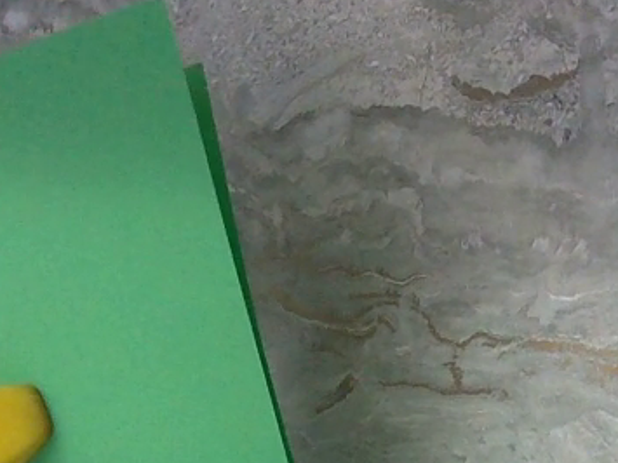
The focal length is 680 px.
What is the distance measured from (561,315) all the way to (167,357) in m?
0.105

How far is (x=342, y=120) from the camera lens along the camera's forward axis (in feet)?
0.791

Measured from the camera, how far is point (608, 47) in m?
0.174

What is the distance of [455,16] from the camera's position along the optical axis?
20.9 cm

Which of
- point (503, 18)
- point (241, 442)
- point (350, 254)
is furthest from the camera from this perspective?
point (350, 254)

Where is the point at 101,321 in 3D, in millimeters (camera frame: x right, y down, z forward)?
(-53, 23, 178)

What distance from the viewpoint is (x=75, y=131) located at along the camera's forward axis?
0.184 meters

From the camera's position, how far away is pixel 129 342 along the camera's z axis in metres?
0.175

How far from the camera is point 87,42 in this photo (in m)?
0.184

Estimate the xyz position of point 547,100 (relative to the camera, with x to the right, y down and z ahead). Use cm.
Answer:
(6.6, -3.6, 18.6)

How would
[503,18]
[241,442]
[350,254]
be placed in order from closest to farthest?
[241,442]
[503,18]
[350,254]

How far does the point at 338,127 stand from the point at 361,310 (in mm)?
64

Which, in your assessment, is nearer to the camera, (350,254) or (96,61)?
(96,61)

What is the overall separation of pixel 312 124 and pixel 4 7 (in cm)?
28.5

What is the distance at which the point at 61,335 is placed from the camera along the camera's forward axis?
0.597 ft

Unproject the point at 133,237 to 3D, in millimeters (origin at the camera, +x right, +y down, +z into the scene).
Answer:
(-44, 2, 176)

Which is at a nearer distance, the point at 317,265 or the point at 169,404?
the point at 169,404

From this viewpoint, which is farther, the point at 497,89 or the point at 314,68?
the point at 314,68

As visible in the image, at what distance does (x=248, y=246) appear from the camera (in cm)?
27.6

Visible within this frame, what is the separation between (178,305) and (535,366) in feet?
0.324

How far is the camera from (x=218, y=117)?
0.291 m

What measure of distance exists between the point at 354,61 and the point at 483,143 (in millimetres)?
61

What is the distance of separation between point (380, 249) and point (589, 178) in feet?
0.243
